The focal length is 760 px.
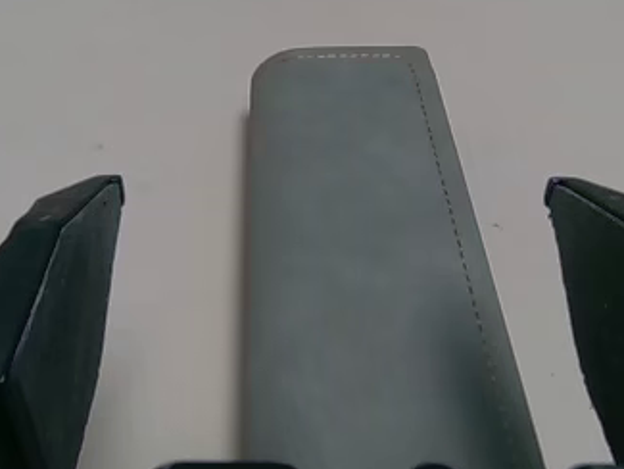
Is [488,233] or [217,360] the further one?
[488,233]

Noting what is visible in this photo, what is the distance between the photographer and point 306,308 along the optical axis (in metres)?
0.166

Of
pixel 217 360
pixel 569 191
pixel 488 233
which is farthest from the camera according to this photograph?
pixel 488 233

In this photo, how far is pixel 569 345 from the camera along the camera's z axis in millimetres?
188

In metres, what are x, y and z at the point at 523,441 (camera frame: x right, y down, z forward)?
(0.040, 0.038, 0.147)

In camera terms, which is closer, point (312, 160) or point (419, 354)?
point (419, 354)

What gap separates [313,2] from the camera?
29.6 centimetres

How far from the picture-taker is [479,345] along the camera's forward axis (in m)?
0.161

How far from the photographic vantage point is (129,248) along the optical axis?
0.209 m

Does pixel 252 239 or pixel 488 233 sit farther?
pixel 488 233

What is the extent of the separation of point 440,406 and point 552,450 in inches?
1.42

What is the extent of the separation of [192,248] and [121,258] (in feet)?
0.064

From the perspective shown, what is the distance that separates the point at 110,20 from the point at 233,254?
0.440ft

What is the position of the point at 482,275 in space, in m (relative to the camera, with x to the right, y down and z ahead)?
(0.038, 0.009, 0.172)

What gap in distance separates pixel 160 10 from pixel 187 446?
0.187 metres

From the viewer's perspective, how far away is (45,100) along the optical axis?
0.253 metres

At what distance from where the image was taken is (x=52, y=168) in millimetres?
231

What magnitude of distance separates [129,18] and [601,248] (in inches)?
9.10

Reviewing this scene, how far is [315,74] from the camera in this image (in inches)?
8.73

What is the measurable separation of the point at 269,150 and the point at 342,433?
82mm

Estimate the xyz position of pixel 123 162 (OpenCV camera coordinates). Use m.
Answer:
(-0.059, -0.023, 0.232)

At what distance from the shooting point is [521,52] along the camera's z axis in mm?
273

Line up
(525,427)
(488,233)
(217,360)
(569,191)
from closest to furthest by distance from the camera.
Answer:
(569,191)
(525,427)
(217,360)
(488,233)
